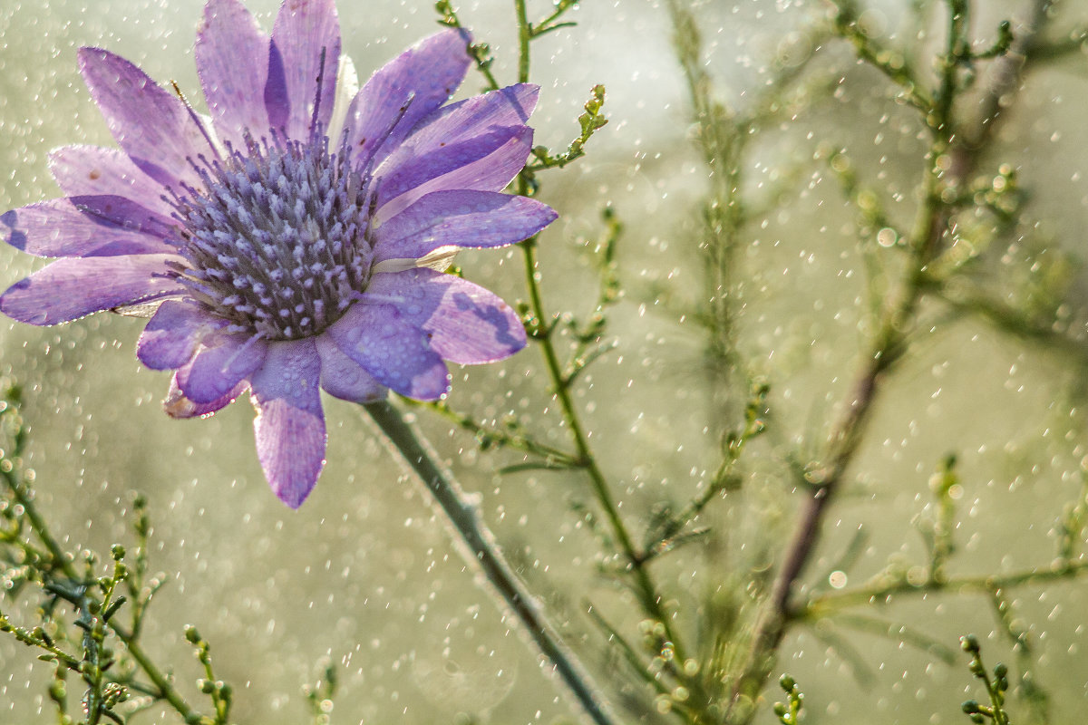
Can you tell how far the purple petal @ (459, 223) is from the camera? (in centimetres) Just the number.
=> 9
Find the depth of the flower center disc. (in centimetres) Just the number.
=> 10
